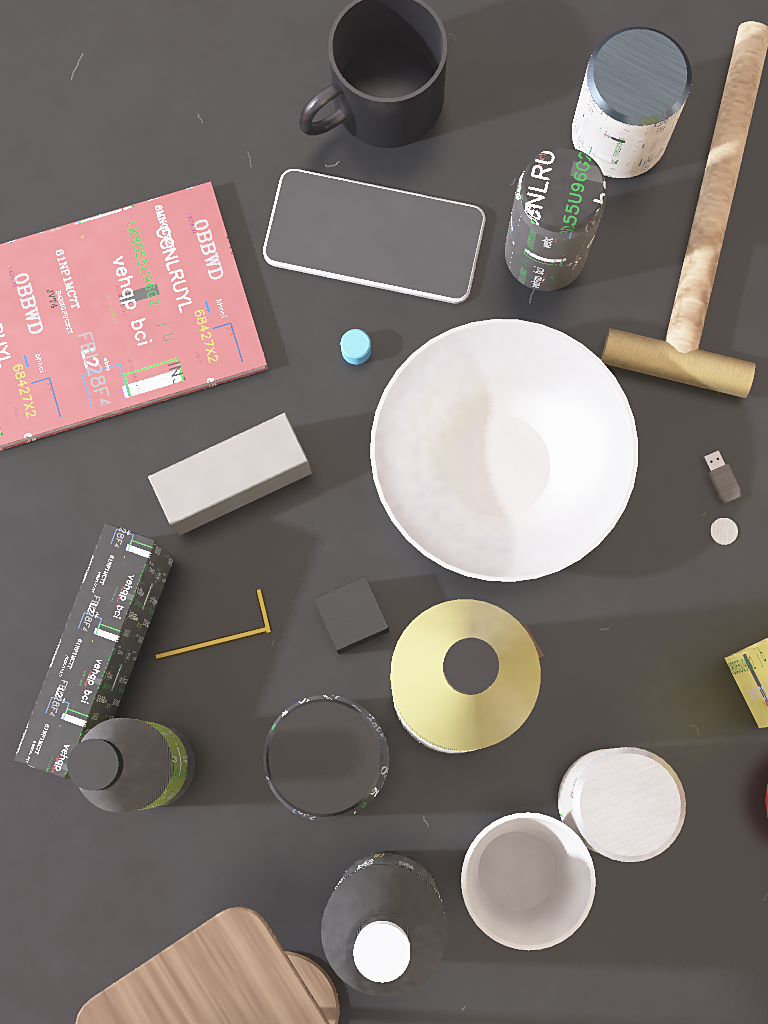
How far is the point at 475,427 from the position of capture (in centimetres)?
119.0

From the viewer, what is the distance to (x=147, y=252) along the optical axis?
3.950 ft

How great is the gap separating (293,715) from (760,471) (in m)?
0.41

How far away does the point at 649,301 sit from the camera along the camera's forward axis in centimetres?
120.8

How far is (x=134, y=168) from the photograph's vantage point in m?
1.23

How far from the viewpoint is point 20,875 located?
1146 millimetres

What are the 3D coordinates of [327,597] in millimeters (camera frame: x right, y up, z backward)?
(-40, -61, -1134)

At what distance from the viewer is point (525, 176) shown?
1073mm

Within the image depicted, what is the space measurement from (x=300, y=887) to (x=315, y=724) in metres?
0.17

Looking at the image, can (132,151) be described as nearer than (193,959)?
No

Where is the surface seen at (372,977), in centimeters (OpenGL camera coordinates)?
(-0.6, -24.5, -84.0)

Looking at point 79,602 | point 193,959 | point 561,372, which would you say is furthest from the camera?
point 561,372

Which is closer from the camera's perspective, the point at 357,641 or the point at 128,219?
the point at 357,641

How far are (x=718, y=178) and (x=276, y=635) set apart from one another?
1.559 feet

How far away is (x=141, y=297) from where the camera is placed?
1198mm

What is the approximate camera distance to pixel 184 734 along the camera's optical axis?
45.67 inches

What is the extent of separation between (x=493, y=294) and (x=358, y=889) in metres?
0.48
